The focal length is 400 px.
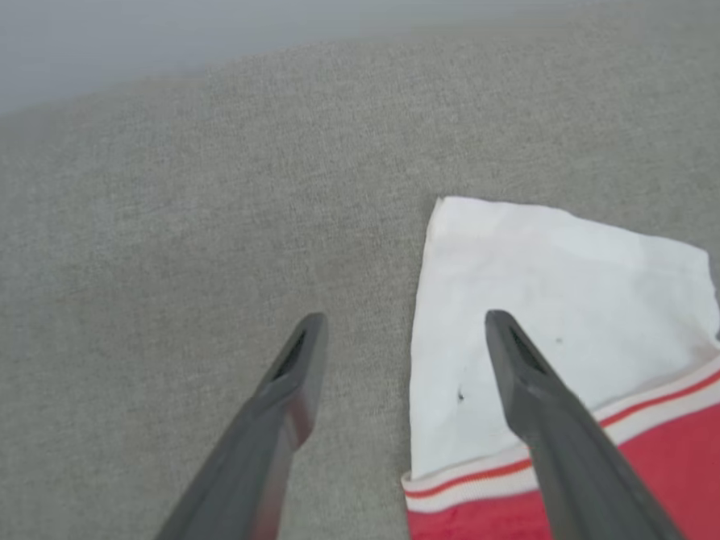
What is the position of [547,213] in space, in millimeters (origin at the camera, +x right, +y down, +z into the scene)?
(99, -30, 200)

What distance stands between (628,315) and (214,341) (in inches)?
8.15

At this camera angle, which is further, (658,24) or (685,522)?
(658,24)

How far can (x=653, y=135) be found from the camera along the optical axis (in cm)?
20.6

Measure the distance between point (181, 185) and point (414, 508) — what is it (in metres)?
0.208

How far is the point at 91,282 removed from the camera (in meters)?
0.231

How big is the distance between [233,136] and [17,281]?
14.5 cm

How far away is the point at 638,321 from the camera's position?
7.00 inches

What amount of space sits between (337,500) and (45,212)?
9.03 inches

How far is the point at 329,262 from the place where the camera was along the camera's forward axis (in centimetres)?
21.3

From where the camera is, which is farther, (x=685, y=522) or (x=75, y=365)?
(x=75, y=365)

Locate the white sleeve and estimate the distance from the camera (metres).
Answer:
(564,307), 0.183 metres

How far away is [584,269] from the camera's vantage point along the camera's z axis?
0.186 m

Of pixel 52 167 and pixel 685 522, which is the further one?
pixel 52 167

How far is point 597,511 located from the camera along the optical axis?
0.173 ft

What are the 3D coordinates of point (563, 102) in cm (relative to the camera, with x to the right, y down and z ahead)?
(11.9, -9.9, 21.7)

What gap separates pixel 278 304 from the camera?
21.2 centimetres

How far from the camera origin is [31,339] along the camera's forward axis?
0.230 metres
